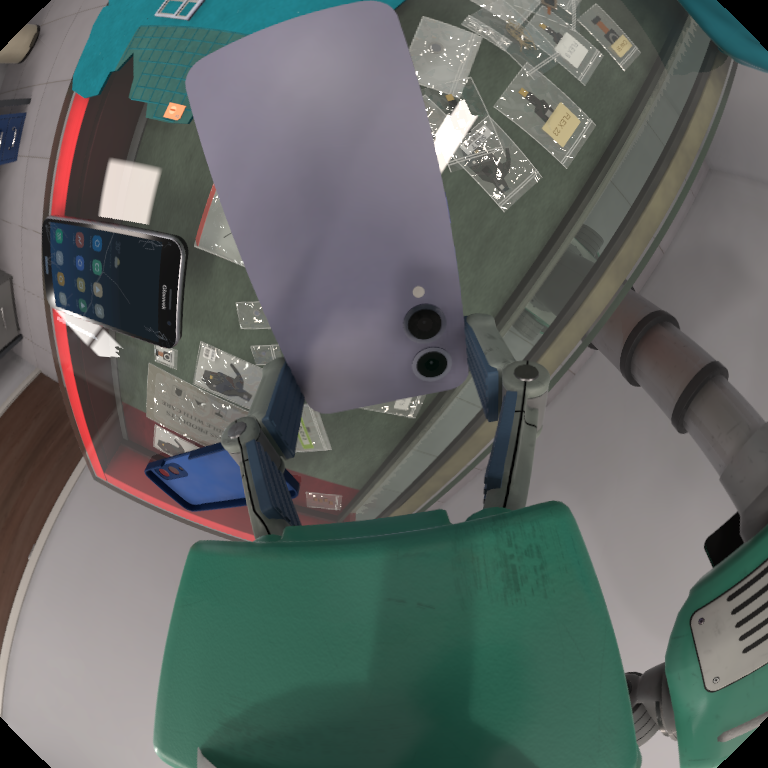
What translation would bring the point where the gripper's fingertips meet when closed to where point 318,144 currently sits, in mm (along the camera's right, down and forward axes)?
(-19, -70, -51)

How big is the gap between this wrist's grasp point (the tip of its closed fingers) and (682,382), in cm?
42.4

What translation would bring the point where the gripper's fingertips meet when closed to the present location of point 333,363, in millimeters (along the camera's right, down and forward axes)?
(-19, -2, 1)

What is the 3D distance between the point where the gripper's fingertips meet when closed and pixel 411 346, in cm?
1.6

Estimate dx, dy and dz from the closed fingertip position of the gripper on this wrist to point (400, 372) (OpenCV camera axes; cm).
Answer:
(0.9, 0.2, 0.5)

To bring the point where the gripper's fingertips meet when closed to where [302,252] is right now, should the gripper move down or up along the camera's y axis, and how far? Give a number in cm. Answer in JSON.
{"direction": "up", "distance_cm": 4.0}

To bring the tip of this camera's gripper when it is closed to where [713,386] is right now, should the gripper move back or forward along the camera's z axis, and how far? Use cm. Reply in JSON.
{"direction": "forward", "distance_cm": 10.2}

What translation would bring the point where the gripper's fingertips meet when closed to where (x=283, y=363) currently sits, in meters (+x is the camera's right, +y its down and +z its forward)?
(-0.041, -0.002, -0.001)

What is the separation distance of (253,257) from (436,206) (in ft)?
0.221

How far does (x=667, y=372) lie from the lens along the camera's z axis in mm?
297

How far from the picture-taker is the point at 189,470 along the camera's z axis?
0.256m

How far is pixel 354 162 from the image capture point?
0.081 m

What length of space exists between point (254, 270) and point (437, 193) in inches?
2.78

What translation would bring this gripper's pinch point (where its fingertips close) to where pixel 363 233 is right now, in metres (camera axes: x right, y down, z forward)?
(-0.005, -0.045, -0.031)

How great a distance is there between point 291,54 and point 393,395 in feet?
0.474

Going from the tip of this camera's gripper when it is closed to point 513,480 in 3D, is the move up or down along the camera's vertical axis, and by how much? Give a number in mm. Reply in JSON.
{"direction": "down", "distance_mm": 29}

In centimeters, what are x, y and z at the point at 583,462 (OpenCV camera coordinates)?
(89.4, 35.2, 113.9)

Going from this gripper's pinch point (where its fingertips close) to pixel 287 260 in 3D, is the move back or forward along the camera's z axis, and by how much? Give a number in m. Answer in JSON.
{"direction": "back", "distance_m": 0.027}

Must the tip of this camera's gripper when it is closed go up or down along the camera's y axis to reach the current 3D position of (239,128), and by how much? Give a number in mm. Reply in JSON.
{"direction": "up", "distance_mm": 78}

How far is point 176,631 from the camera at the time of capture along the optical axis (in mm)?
31
